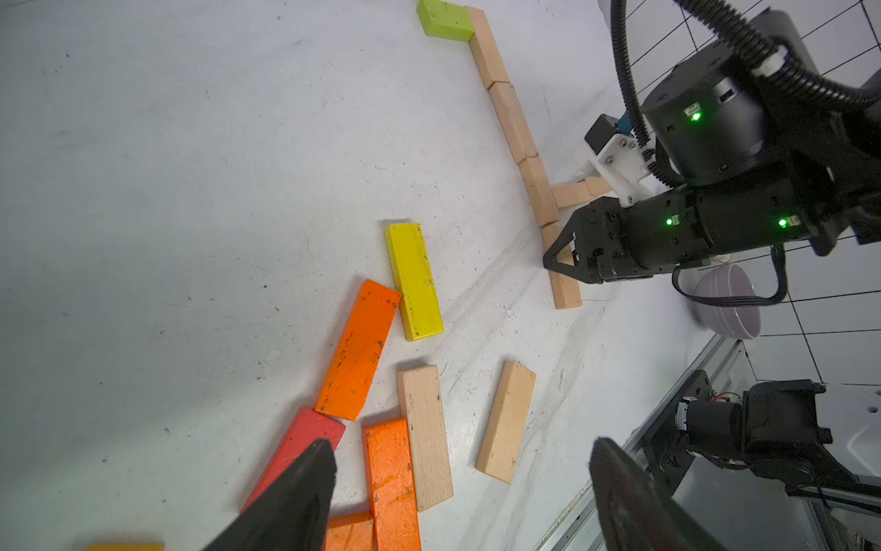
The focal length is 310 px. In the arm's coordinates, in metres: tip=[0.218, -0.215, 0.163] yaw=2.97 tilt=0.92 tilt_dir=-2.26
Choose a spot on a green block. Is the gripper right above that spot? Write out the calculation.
Green block: at (445, 20)
Spot straight below the gripper: (345, 413)
Gap right in the image ≈ 0.065 m
Gap up in the image ≈ 0.361 m
Image right, in the arm's axes = (cos(yaw), sin(yaw)) = (cos(2.97), sin(2.97)) = (-0.985, 0.171)
Image up, in the arm's axes = (-sin(yaw), cos(yaw)) = (-0.171, -0.985)
Move = gap right × image right + gap up × image up = 0.065 × (-0.985, 0.171) + 0.361 × (-0.171, -0.985) = (-0.126, -0.344) m
Target = tip + move = (0.218, -0.215) + (-0.126, -0.344) = (0.092, -0.559) m
Length of the move = √((-0.126)² + (-0.344)²) = 0.366 m
Lined up (within 0.02 m)? 0.366 ≥ 0.02, so no
